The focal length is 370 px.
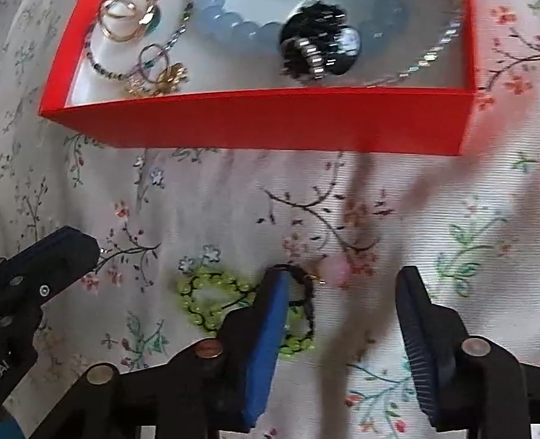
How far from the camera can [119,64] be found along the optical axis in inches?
5.97

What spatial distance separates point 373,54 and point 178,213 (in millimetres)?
115

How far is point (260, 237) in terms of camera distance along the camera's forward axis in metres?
0.160

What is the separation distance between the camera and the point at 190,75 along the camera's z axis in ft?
0.454

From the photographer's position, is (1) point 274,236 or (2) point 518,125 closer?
(2) point 518,125

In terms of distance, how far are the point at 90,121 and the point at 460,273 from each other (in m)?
0.166

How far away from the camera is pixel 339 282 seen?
0.143 m

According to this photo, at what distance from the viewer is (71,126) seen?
163mm

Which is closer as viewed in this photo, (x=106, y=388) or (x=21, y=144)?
(x=106, y=388)

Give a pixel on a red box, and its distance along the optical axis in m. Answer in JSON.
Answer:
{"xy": [281, 123], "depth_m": 0.123}

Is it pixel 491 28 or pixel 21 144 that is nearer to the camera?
pixel 491 28

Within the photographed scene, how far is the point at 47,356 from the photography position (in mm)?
216

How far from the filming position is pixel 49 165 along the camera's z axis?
0.230 metres

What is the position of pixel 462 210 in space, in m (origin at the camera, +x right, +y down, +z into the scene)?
(0.070, -0.002, 0.124)

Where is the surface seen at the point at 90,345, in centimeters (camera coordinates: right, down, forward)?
(-10.5, 7.2, 18.9)

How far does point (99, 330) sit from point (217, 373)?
142 millimetres

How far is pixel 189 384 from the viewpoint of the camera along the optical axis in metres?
0.073

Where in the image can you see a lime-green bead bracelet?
(214, 295)

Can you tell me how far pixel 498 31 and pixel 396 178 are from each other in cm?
8.2
